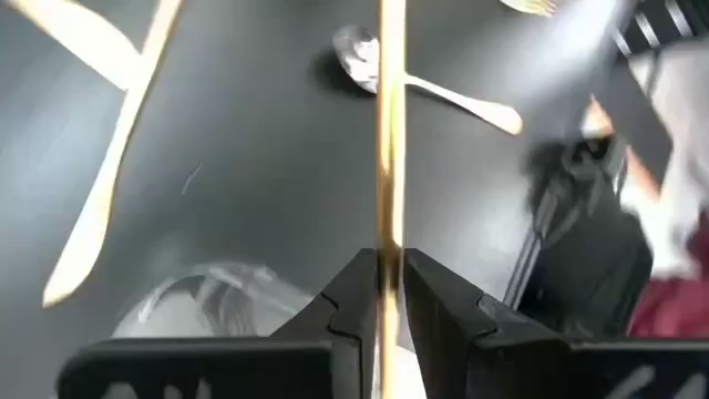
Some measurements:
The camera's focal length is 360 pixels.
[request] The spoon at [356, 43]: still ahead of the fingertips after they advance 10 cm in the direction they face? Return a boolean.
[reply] true
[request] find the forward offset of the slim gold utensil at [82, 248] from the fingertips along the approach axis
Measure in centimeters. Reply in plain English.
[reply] The axial distance from the jaws to the slim gold utensil at [82, 248] is 5.5 cm.
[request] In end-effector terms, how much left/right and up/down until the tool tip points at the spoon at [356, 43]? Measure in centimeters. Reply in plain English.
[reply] Lining up the fingers on the spoon at [356, 43] means moving them 1.2 cm left and 7.5 cm up.
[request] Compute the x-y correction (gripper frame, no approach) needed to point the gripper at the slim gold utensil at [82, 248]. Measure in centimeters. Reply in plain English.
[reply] In gripper coordinates, pointing the fingers straight at the slim gold utensil at [82, 248] calls for a shift of 14.2 cm left and 2.3 cm down.
